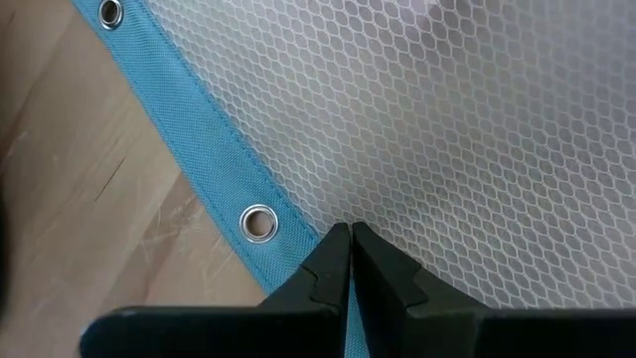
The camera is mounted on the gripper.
> How far from the camera would you say the eyelet at column 259, row 224 is?
(A) 194 mm (B) 113 mm (C) 333 mm
(B) 113 mm
> Which one's further back, the spot at pixel column 367, row 75 or the spot at pixel column 74, row 300?
(A) the spot at pixel column 74, row 300 (B) the spot at pixel column 367, row 75
(A) the spot at pixel column 74, row 300
> In terms of distance to the camera, which is greater: the spot at pixel column 290, row 288 or the spot at pixel column 603, row 86?
(A) the spot at pixel column 290, row 288 (B) the spot at pixel column 603, row 86
(B) the spot at pixel column 603, row 86
> The spot at pixel column 553, row 17 vs the spot at pixel column 257, row 46: is the first one nearer the camera?
(A) Yes (B) No
(A) Yes
> How far into the scene is the spot at pixel column 304, row 50, counting from the camera?
(A) 181 mm (B) 110 mm
(B) 110 mm
> What distance is there between the eyelet at column 259, row 224 and the spot at pixel column 74, row 300?
(A) 233 mm (B) 51 mm (C) 85 mm (D) 140 mm
(C) 85 mm
> How far apart, point to point, are the spot at pixel column 603, row 86 and the spot at pixel column 367, row 75?
(A) 68 mm (B) 101 mm
(A) 68 mm
> Any idea how far the spot at pixel column 553, row 17 is from the spot at pixel column 257, row 46?
(A) 156 mm (B) 92 mm
(B) 92 mm
